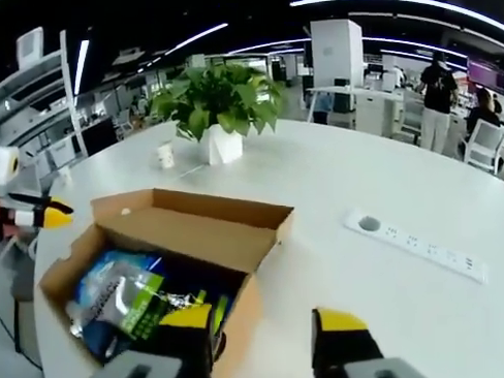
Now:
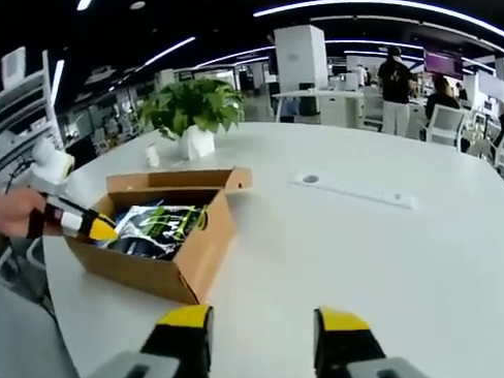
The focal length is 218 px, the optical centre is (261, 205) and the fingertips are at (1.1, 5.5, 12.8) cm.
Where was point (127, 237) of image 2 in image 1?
[107, 323]
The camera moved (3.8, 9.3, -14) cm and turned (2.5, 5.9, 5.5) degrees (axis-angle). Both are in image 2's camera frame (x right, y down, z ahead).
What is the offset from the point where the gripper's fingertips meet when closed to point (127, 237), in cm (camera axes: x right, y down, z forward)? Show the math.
Match in image 1: (107, 323)
Lens distortion: too large to triangulate
Depth ≈ 27.2 cm
Right of the camera ≈ -19.6 cm
Down from the camera ≈ 4.6 cm
From the fingertips = (right, down, depth) - fingertips = (-19.6, 4.6, 27.2) - (1.1, 5.5, 12.8) = (-20.7, -0.9, 14.4) cm
Between the fingers? no
